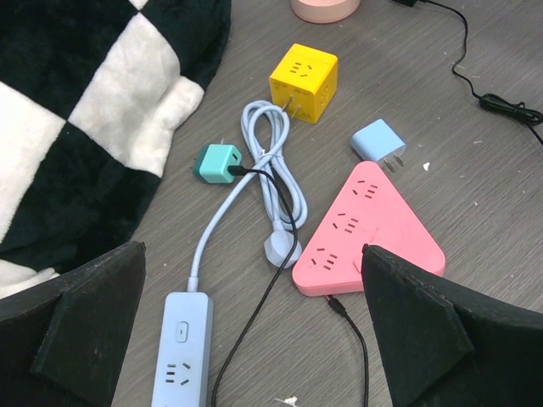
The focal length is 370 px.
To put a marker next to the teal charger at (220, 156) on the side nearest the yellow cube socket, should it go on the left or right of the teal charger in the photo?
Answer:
right
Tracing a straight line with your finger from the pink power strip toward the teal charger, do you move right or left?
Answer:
left
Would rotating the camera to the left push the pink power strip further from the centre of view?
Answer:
yes
